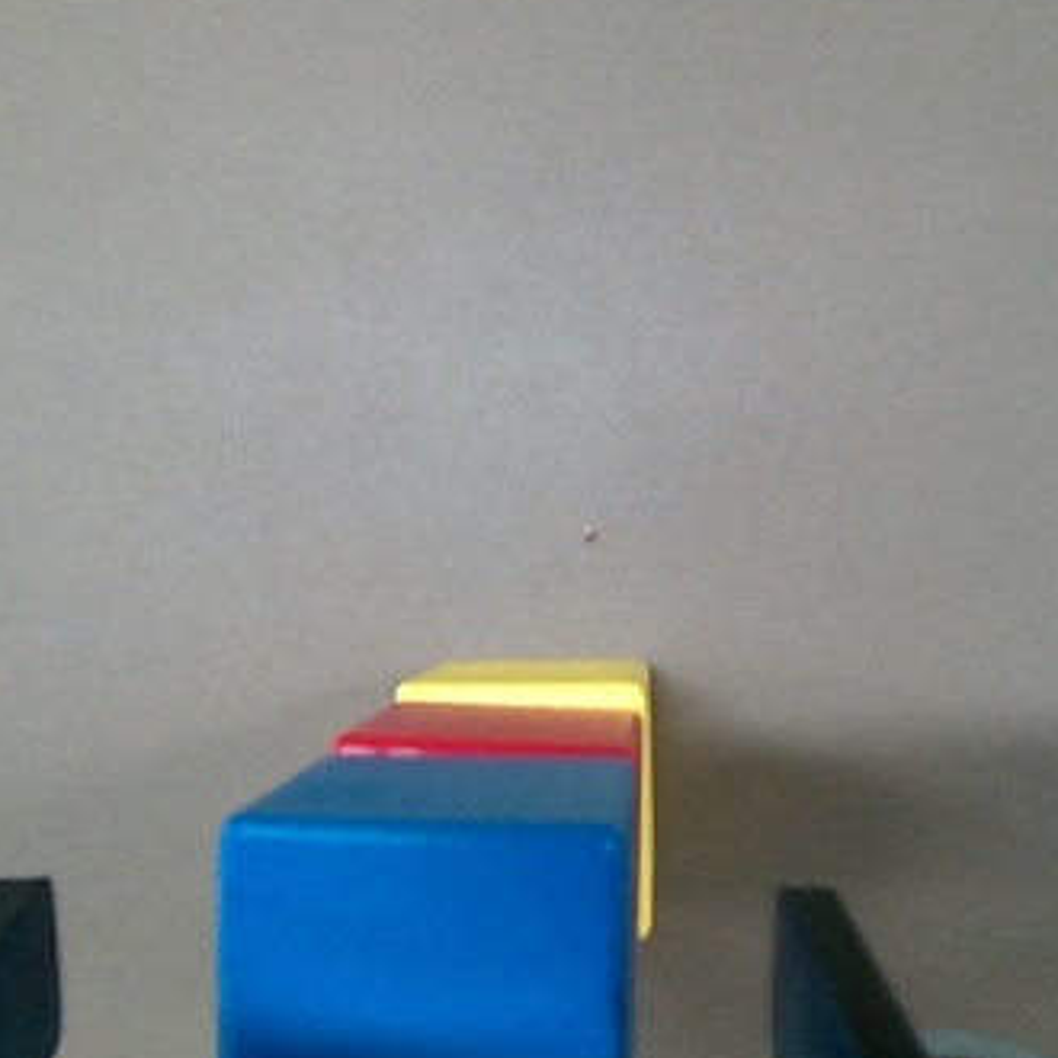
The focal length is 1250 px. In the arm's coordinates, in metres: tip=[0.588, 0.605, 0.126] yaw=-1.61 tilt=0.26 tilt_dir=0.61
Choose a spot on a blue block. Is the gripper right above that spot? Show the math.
Blue block: at (428, 915)
Going straight down, the gripper lands at: (429, 921)
Gap right in the picture ≈ 0.007 m
Gap up in the picture ≈ 0.009 m
Picture right, in the arm's axes = (cos(yaw), sin(yaw)) = (cos(-1.61), sin(-1.61)) = (-0.039, -0.999)
Picture up, in the arm's axes = (-sin(yaw), cos(yaw)) = (0.999, -0.039)
Move = gap right × picture right + gap up × picture up = 0.007 × (-0.039, -0.999) + 0.009 × (0.999, -0.039) = (0.009, -0.007) m
Goal = tip + move = (0.588, 0.605) + (0.009, -0.007) = (0.597, 0.598) m
Distance to move = √(0.009² + (-0.007)²) = 0.011 m
Lined up (within 0.02 m)? 0.011 < 0.02, so yes
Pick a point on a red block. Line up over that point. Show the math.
Red block: at (408, 729)
Going straight down, the gripper lands at: (429, 921)
Gap right in the picture ≈ -0.011 m
Gap up in the picture ≈ 0.022 m
Picture right, in the arm's axes = (cos(yaw), sin(yaw)) = (cos(-1.61), sin(-1.61)) = (-0.039, -0.999)
Picture up, in the arm's axes = (-sin(yaw), cos(yaw)) = (0.999, -0.039)
Move = gap right × picture right + gap up × picture up = -0.011 × (-0.039, -0.999) + 0.022 × (0.999, -0.039) = (0.022, 0.010) m
Goal = tip + move = (0.588, 0.605) + (0.022, 0.010) = (0.610, 0.615) m
Distance to move = √(0.022² + 0.010²) = 0.024 m
Already lined up (within 0.02 m)? 0.024 ≥ 0.02, so no
